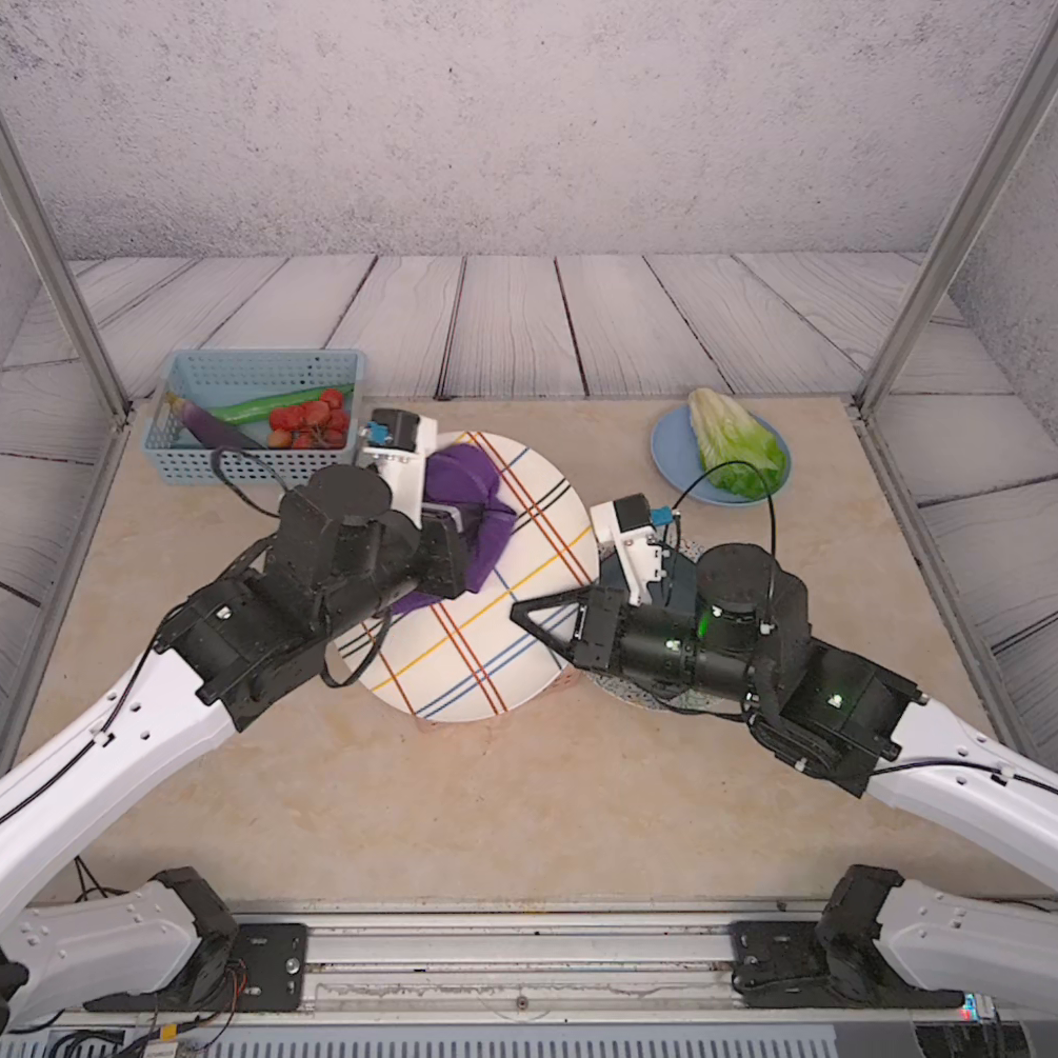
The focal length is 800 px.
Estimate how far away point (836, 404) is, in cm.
124.5
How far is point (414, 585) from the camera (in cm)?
62.2
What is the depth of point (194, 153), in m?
0.971
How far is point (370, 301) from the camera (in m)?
1.137
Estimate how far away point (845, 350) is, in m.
1.210
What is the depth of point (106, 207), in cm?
102.4
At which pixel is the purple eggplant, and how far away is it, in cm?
(213, 433), 117.2 cm
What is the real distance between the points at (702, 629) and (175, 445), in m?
0.859
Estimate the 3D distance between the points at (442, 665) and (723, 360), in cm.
76.0
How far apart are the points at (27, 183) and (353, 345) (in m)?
0.465
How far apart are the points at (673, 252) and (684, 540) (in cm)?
38.9
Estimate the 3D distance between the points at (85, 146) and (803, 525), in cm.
104.6
